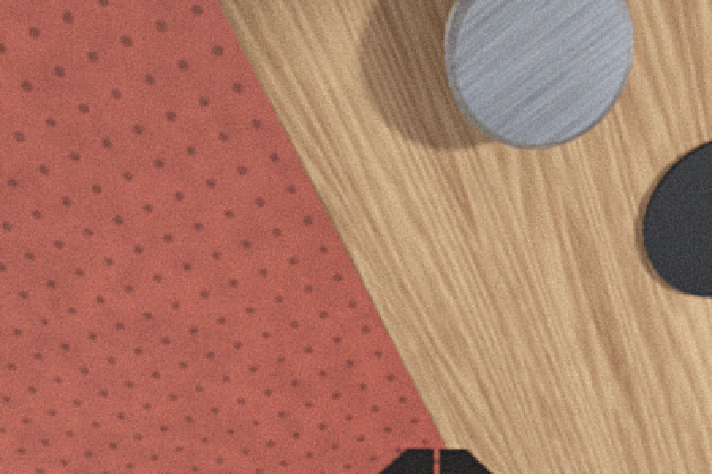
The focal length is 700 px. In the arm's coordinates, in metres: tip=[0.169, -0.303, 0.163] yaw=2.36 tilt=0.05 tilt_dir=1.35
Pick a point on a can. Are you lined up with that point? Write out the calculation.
Can: at (538, 48)
Spot straight below the gripper: (428, 138)
Offset right in the picture ≈ 0.048 m
Offset up in the picture ≈ 0.051 m
Picture right, in the arm's axes = (cos(yaw), sin(yaw)) = (cos(2.36), sin(2.36)) = (-0.710, 0.704)
Picture up, in the arm's axes = (-sin(yaw), cos(yaw)) = (-0.704, -0.710)
Move = offset right * picture right + offset up * picture up = 0.048 * (-0.710, 0.704) + 0.051 * (-0.704, -0.710) = (-0.070, -0.002) m
Target = tip + move = (0.169, -0.303) + (-0.070, -0.002) = (0.099, -0.305) m
Distance to move = sqrt((-0.070)^2 + (-0.002)^2) = 0.070 m
Lined up (within 0.02 m)? 0.070 >= 0.02, so no
